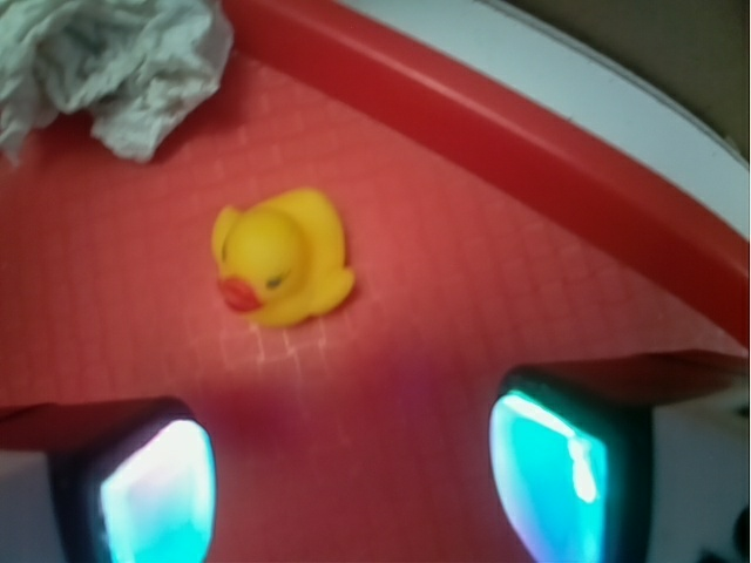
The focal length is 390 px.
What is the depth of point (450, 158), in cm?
10.3
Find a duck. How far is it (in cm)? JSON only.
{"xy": [279, 252], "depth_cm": 7.6}
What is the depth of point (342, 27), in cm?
9.2
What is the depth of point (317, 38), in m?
0.095
